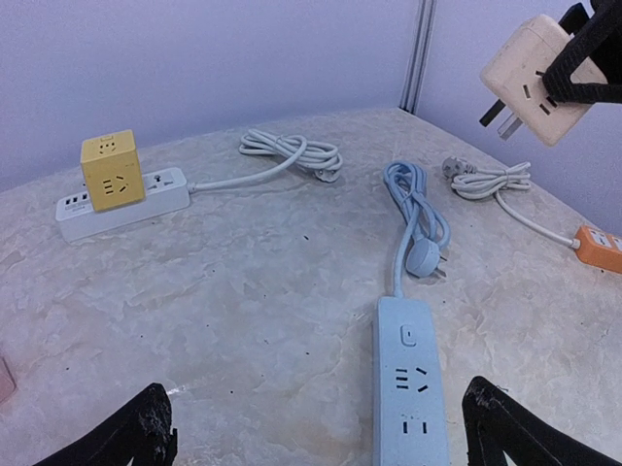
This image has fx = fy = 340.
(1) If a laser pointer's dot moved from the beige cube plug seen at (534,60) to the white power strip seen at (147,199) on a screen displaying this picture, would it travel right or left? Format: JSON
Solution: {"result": "left"}
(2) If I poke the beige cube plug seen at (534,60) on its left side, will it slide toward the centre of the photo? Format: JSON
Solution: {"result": "no"}
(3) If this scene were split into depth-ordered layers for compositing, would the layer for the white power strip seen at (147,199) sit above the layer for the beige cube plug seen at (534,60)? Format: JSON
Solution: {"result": "no"}
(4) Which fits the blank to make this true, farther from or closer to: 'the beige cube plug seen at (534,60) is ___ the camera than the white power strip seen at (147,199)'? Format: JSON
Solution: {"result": "closer to"}
